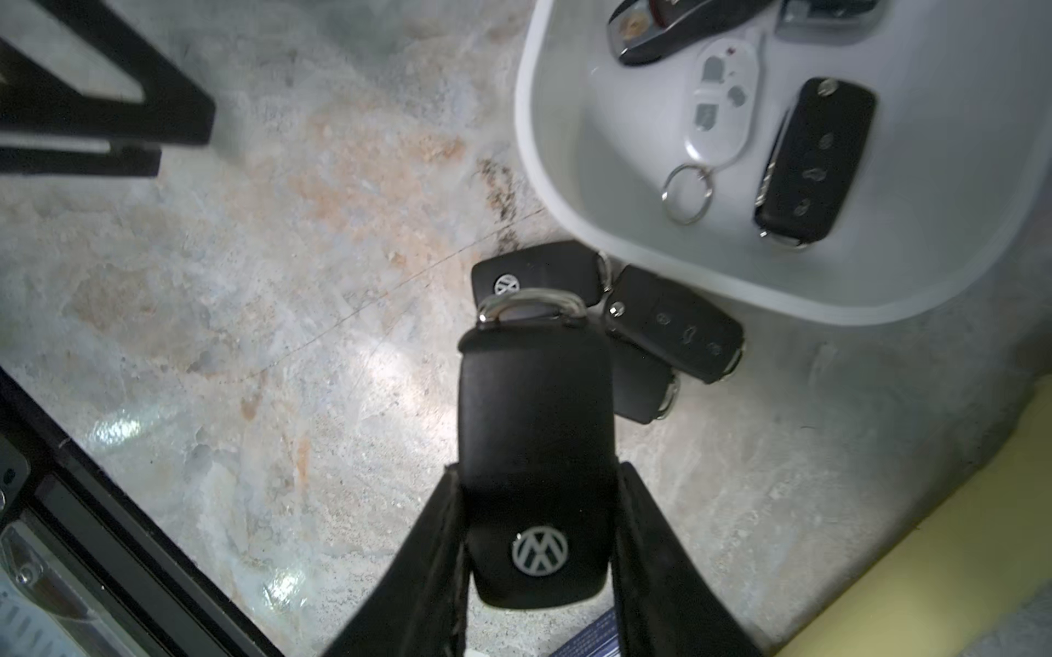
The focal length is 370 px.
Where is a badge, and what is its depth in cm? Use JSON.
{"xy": [539, 553], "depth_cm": 7.6}
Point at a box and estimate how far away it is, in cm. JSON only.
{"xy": [602, 170], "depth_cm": 19.1}
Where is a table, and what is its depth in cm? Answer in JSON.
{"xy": [284, 285], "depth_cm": 21.2}
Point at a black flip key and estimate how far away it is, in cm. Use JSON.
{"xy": [815, 162], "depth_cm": 16.7}
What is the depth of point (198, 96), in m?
0.123
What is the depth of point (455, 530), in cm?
7.1
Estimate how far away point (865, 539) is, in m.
0.180
